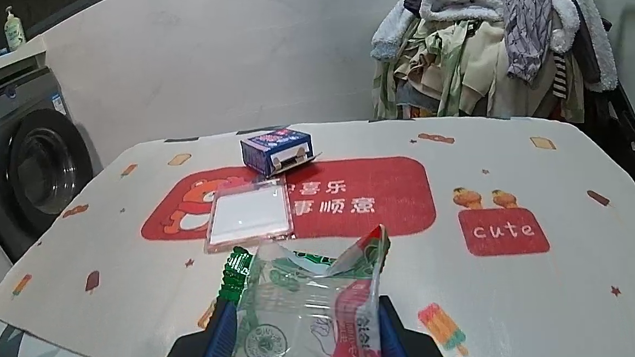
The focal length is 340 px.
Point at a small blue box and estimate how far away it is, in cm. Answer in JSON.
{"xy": [272, 153], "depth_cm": 45.1}
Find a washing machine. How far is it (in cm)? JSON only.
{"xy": [22, 157], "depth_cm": 86.1}
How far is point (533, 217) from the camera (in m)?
0.313
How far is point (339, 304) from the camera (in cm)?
11.0
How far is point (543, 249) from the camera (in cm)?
27.4
